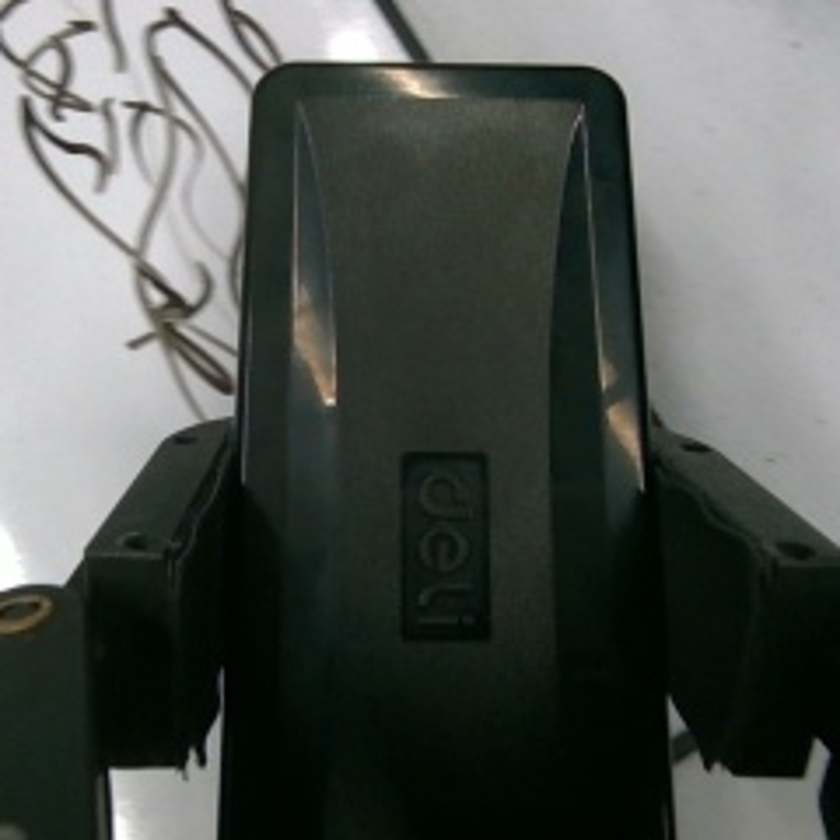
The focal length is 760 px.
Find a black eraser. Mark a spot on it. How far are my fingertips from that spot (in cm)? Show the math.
Where the fingertips would meet: pixel (412, 464), depth ~ 11.2 cm
Black eraser: pixel (435, 456), depth ~ 7.7 cm
Ahead = object depth - fingertip depth = 7.7 - 11.2 = -3.5 cm
Right of the fingertips ~ 0.0 cm
Down from the fingertips ~ -0.3 cm
Distance = sqrt(ahead**2 + right**2 + down**2) = sqrt((-3.5)**2 + 0.0**2 + (-0.3)**2) = 3.5 cm
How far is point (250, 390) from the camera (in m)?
0.080
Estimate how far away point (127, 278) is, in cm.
12.3
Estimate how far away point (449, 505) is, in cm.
7.5
